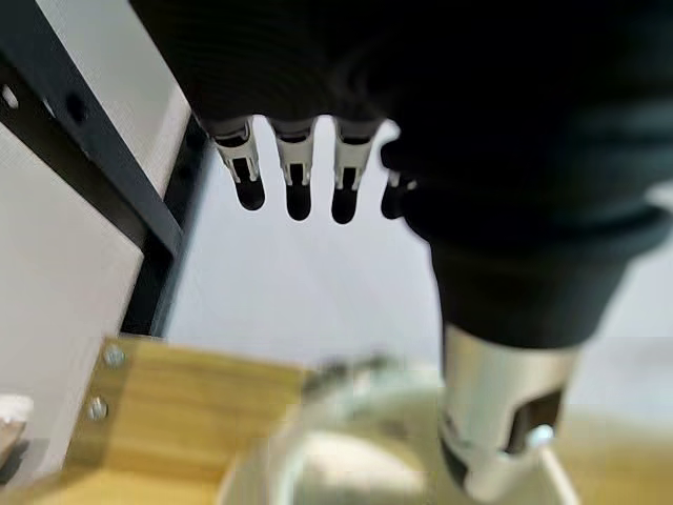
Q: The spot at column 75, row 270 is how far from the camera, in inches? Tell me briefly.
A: About 6.6 inches from the camera.
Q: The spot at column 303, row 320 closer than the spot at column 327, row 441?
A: no
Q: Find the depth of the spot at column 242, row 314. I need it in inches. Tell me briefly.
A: Roughly 7.4 inches from the viewpoint.
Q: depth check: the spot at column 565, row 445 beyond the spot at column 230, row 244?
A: no
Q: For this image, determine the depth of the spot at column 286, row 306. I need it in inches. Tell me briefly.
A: Estimated at 7.5 inches.
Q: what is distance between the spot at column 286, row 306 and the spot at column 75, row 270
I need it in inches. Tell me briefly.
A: Looks like 4.2 inches.
